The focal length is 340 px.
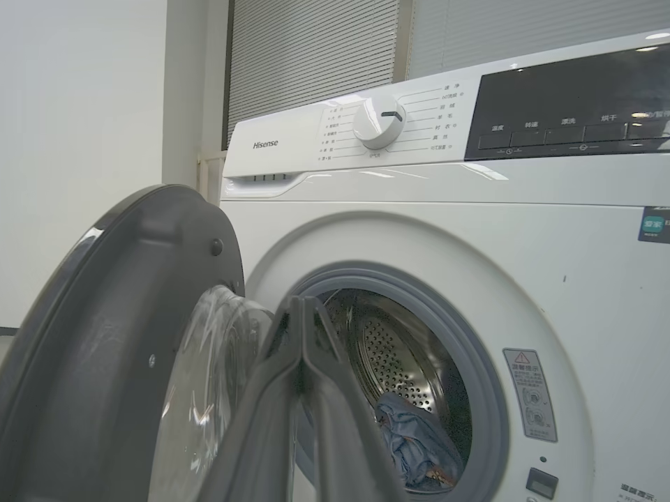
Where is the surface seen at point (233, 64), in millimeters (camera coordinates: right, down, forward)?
(-493, -916, 1603)

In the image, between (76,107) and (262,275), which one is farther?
(76,107)

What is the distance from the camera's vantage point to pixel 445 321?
0.344 metres

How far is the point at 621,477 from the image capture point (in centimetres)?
25.8

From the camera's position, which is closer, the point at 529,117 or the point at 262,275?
the point at 529,117

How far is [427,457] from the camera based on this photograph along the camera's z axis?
48.4cm

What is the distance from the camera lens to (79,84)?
3.830ft

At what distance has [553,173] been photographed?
0.283m

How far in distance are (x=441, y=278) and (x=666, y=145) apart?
0.186 metres

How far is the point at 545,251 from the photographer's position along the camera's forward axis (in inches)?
11.24

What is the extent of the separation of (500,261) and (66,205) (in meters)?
1.558

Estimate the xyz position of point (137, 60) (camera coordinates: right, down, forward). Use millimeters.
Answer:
(-757, -741, 1208)

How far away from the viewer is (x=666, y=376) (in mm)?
245

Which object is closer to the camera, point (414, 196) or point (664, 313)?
point (664, 313)

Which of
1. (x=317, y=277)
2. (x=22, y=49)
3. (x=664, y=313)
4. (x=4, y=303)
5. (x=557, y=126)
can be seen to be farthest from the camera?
(x=4, y=303)

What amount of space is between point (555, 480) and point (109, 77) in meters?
1.626

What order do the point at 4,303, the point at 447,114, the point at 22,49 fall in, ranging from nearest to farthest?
the point at 447,114 → the point at 22,49 → the point at 4,303

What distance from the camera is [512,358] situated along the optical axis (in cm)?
31.3

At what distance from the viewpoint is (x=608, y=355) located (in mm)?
264

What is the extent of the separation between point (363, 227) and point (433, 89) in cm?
15.4

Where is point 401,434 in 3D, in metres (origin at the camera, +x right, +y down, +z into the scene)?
(0.094, 0.262, 0.496)

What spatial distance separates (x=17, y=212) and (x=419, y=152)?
5.253 ft

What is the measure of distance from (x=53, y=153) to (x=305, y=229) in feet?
4.461
